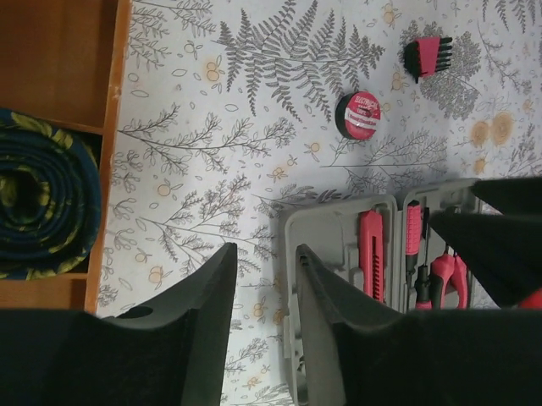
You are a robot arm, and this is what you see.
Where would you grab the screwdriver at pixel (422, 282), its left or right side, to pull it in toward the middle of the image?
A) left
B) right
A
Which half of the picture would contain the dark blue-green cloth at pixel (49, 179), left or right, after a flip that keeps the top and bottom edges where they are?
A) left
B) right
B
